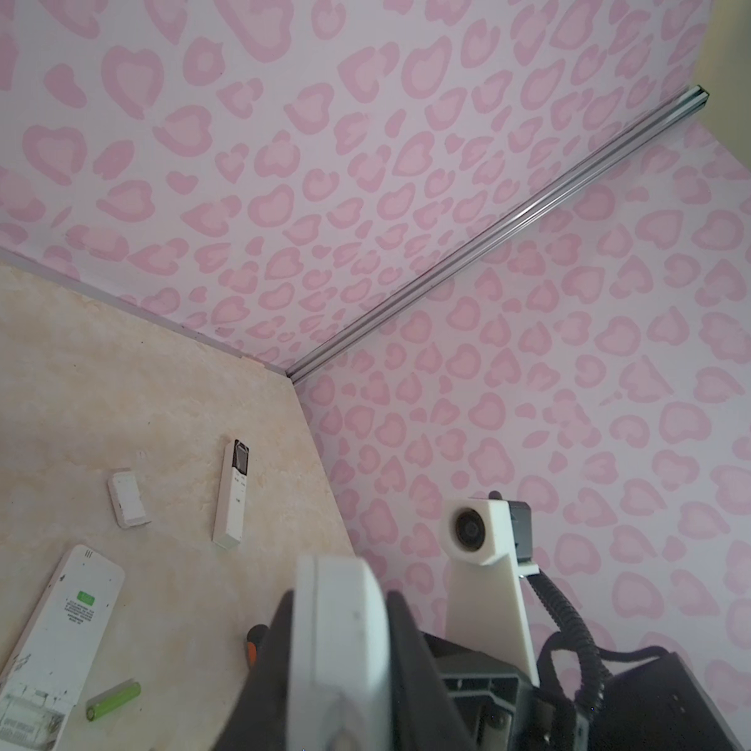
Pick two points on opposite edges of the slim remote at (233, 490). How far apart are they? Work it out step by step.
Physical span ≈ 15.1 cm
Edges: (226, 548), (240, 441)
Span in pixels = √((240 - 226)² + (548 - 441)²) = 108 px
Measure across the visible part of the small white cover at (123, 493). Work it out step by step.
Physical span ≈ 5.9 cm
Edges: (116, 471), (135, 526)
Span in pixels = √((135 - 116)² + (526 - 471)²) = 58 px
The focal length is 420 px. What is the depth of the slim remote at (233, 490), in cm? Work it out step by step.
Distance = focal length × physical span / span in pixels = 420 × 15.1 / 108 = 58.7 cm
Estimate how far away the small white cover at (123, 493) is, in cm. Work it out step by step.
Distance = focal length × physical span / span in pixels = 420 × 5.9 / 58 = 42.7 cm
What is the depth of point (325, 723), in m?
0.06
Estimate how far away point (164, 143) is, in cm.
48.3
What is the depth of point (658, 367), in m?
0.74
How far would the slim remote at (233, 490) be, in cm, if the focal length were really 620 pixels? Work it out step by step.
Distance = focal length × physical span / span in pixels = 620 × 15.1 / 108 = 86.7 cm
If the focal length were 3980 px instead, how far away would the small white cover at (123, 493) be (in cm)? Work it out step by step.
Distance = focal length × physical span / span in pixels = 3980 × 5.9 / 58 = 404.9 cm
